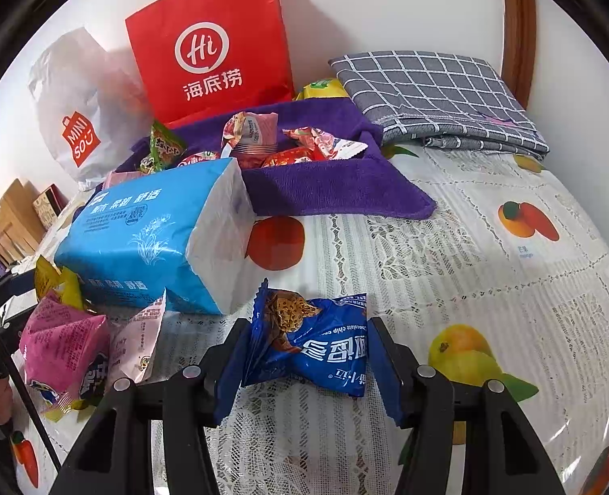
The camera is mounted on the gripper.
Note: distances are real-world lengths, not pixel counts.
What's the length of the vector from the point at (482, 299) to the point at (427, 369)? Roughly is fine.
Answer:
8cm
How far would I have to move to get from the point at (443, 206) to the point at (190, 206) in a straight line? Roughly is fine.
Answer:
18cm
Is the point at (443, 206) nearer the camera than the point at (317, 331), or is it the reverse?
Answer:
The point at (317, 331)
Depth to the point at (482, 299), please. Roughly is fine.
Answer:
12cm
Is the distance from the camera to the point at (190, 206) greater than the distance to the point at (427, 369)? Return a boolean.
Answer:
True
Estimate, in the real 3D scene, the distance from the point at (159, 165) to the point at (421, 322). Roughly is fine.
Answer:
32cm
What's the camera's distance to the point at (159, 165)? Roughly is fine.
Answer:
27cm
If I'm looking through this camera, how far away is the point at (421, 322)? Roughly is fine.
Answer:
12cm
